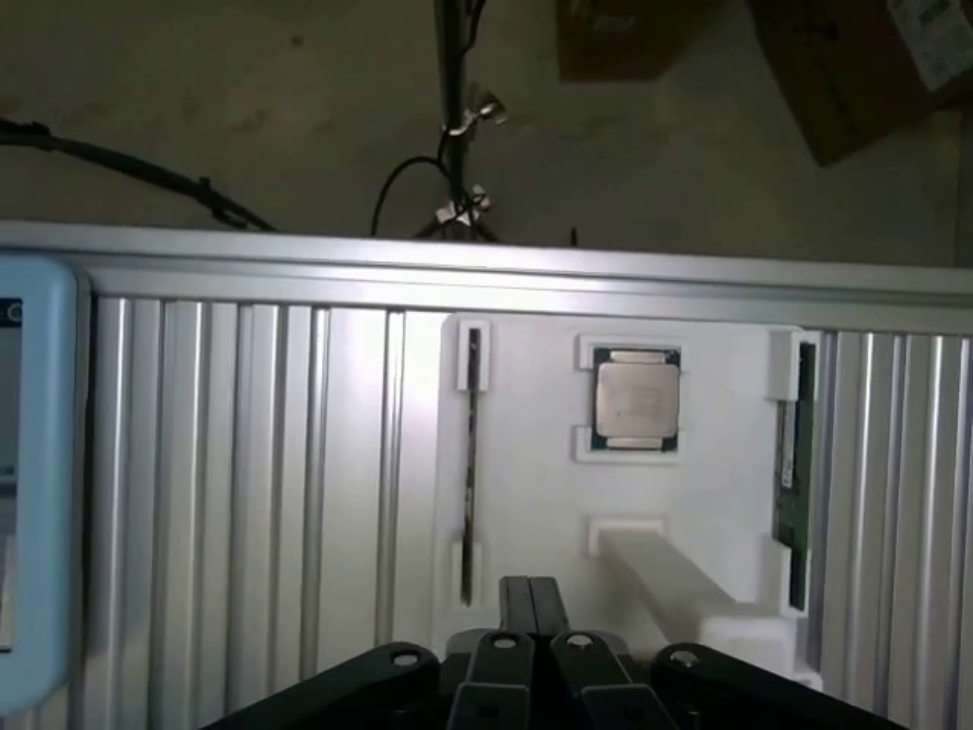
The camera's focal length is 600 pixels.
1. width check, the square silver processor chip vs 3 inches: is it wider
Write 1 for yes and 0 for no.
0
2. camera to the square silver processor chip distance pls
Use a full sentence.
The z-distance from the camera to the square silver processor chip is 11.8 inches.
